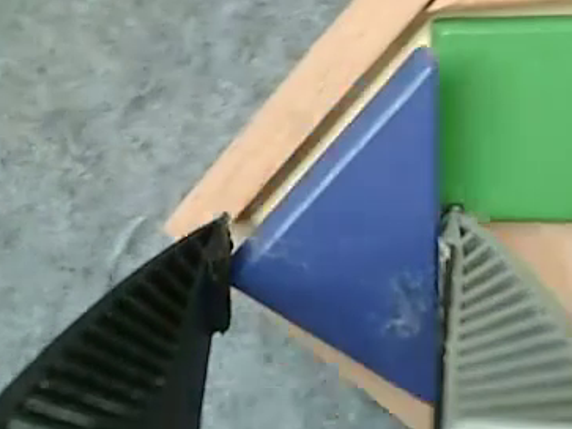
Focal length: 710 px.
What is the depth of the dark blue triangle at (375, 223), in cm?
12.2
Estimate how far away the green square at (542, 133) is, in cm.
12.3
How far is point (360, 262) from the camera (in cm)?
11.8
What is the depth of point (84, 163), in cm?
14.6
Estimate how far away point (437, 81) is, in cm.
11.2
